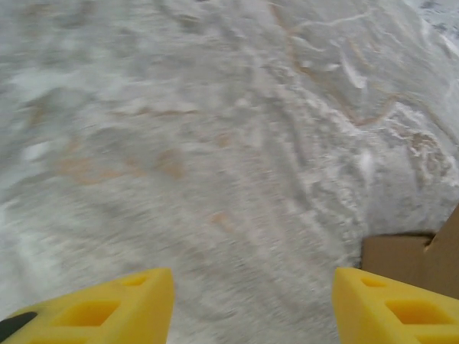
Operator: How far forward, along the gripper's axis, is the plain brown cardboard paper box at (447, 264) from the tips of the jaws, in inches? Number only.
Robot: 1.7
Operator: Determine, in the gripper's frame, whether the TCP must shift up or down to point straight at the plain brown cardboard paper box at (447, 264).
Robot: down
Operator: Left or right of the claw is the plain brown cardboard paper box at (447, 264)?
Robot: right
